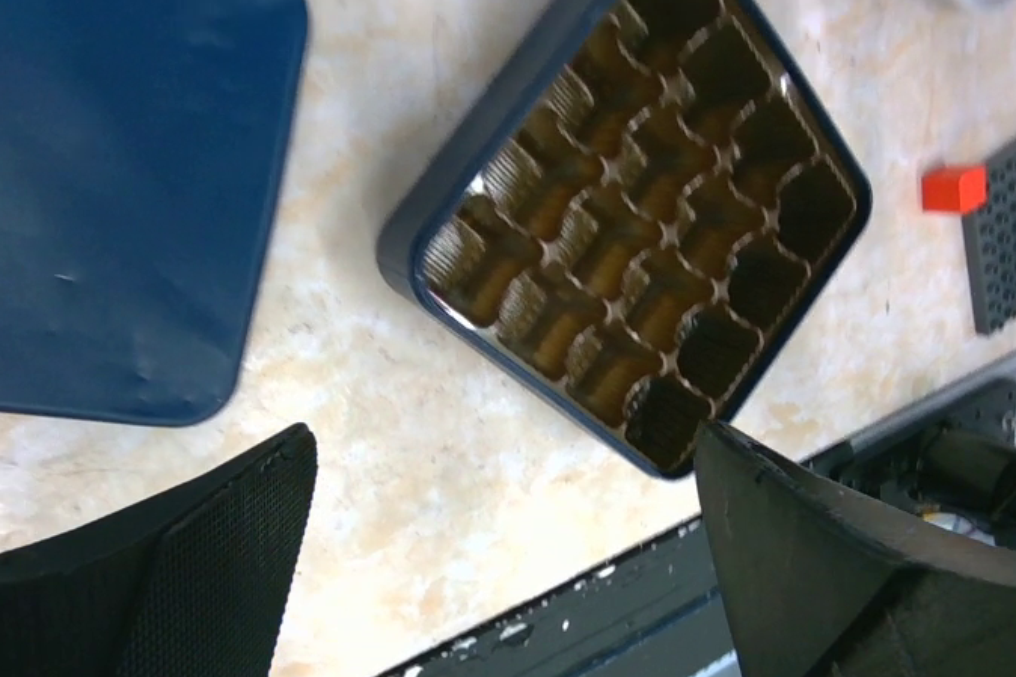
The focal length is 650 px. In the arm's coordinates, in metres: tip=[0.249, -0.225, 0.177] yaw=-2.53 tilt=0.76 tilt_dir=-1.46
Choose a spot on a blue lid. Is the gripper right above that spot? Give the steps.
Blue lid: at (74, 115)
Where the gripper would land: (353, 324)
Error right in the picture ~ -0.096 m
Error up in the picture ~ 0.083 m
Picture right, in the arm's axes = (cos(yaw), sin(yaw)) = (cos(-2.53), sin(-2.53)) = (-0.819, -0.574)
Picture up, in the arm's axes = (-sin(yaw), cos(yaw)) = (0.574, -0.819)
Move = error right * picture right + error up * picture up = -0.096 * (-0.819, -0.574) + 0.083 * (0.574, -0.819) = (0.126, -0.013) m
Target = tip + move = (0.249, -0.225) + (0.126, -0.013) = (0.375, -0.238) m
Distance to move = sqrt(0.126**2 + (-0.013)**2) = 0.127 m
Lined up (within 0.02 m)? 0.127 >= 0.02, so no
